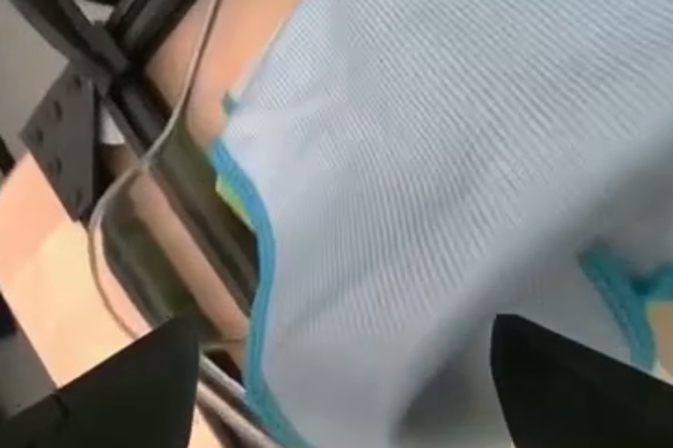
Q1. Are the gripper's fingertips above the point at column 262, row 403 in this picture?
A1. Yes

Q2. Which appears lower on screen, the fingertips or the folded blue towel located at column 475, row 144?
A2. The fingertips

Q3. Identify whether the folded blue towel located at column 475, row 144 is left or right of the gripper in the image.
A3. Right

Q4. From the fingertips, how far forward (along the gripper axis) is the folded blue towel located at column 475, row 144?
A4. Approximately 1.7 inches

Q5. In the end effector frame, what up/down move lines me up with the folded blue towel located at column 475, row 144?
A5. 1.1 inches up

